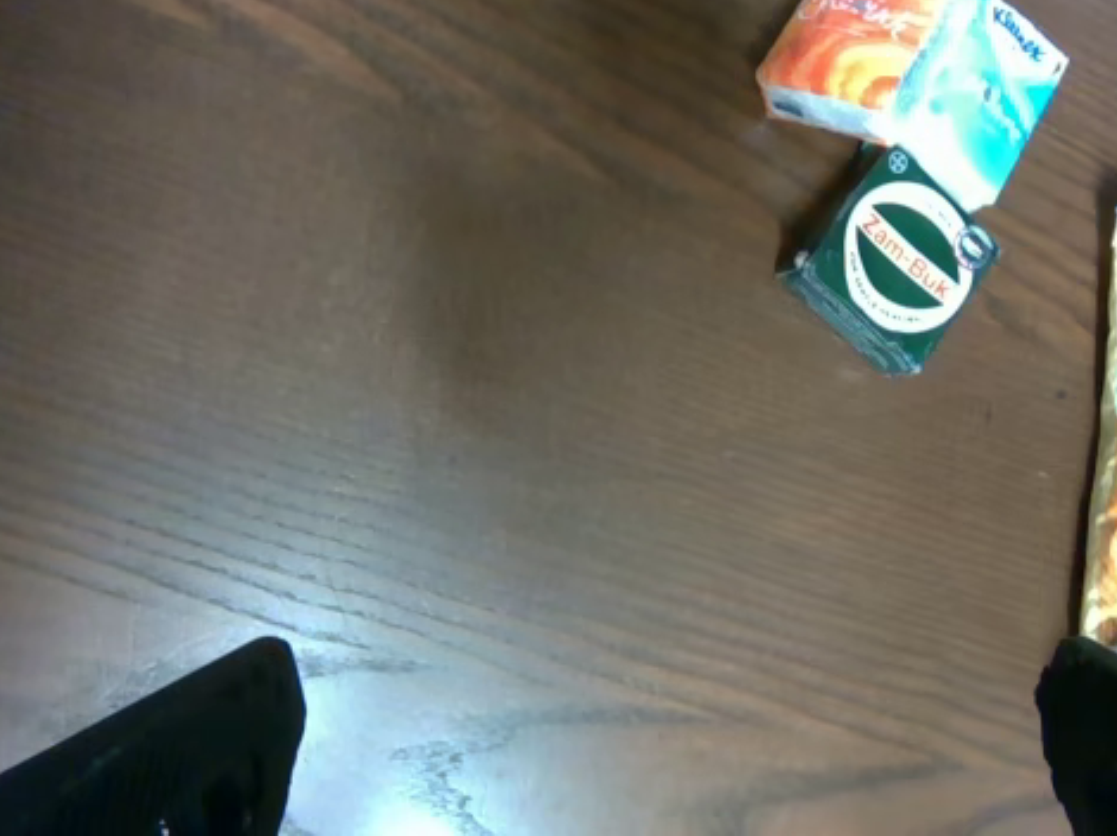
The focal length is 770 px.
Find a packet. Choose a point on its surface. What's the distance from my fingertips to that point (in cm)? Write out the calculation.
Where the fingertips would meet: pixel (655, 683), depth ~ 9.5 cm
Packet: pixel (887, 274), depth ~ 28.4 cm
Forward = object depth - fingertip depth = 28.4 - 9.5 = 18.9 cm
Right of the fingertips ~ 8.3 cm
Down from the fingertips ~ -8.4 cm
Distance = sqrt(forward**2 + right**2 + down**2) = sqrt(18.9**2 + 8.3**2 + (-8.4)**2) = 22.3 cm
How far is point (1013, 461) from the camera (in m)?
0.329
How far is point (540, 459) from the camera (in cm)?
27.4
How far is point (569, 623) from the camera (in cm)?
27.7
